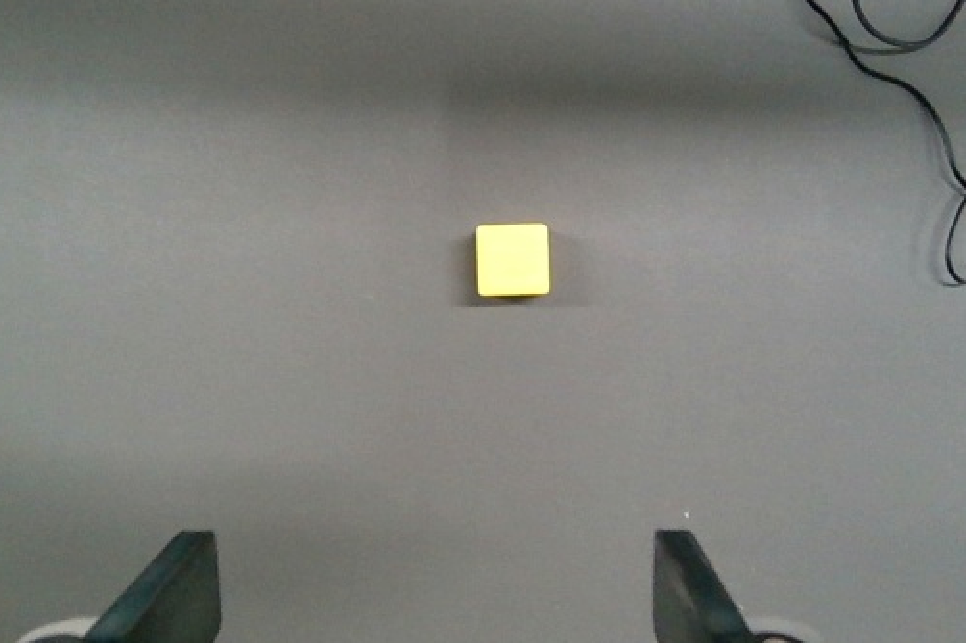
<question>how wide would u say the block at pixel (513, 252) is
A) 2.0 in
B) 3.1 in</question>
<answer>A</answer>
<question>Distance of the block at pixel (513, 252) from the lens?
A) 20.9 in
B) 11.4 in</question>
<answer>A</answer>
